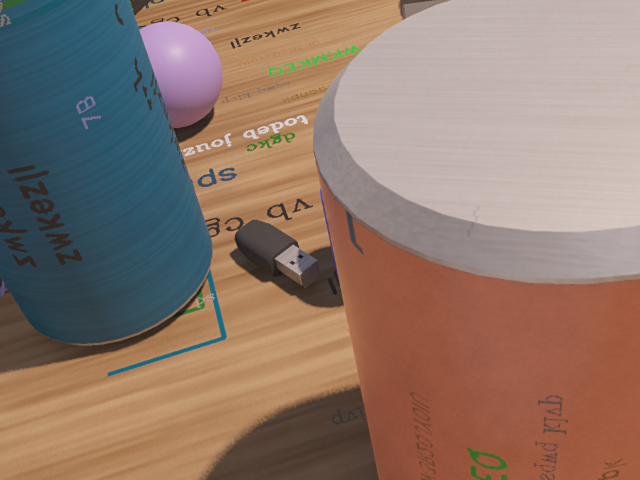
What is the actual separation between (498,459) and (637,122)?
0.186 ft

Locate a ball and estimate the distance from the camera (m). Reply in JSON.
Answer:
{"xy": [183, 70], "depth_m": 0.297}

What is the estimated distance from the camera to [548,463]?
0.396 feet

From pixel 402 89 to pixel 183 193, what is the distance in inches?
4.89

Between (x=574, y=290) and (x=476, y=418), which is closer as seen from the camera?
(x=574, y=290)

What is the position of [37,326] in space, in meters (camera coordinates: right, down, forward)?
(-0.088, 0.027, 0.240)

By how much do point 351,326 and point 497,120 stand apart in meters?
0.047

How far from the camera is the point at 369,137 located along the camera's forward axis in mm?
113

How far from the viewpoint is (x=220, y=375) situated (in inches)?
8.88

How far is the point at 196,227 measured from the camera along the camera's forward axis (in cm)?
24.2

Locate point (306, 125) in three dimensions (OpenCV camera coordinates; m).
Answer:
(-0.006, -0.047, 0.313)

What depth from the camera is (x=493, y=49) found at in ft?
0.410

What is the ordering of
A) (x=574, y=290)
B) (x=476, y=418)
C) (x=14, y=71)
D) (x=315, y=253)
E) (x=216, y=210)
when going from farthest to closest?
1. (x=216, y=210)
2. (x=315, y=253)
3. (x=14, y=71)
4. (x=476, y=418)
5. (x=574, y=290)

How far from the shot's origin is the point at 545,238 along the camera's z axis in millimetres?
93

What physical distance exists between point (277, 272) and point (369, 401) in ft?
0.346

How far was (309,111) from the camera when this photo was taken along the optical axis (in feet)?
1.050

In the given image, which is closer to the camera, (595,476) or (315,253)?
(595,476)

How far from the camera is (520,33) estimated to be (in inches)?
5.01
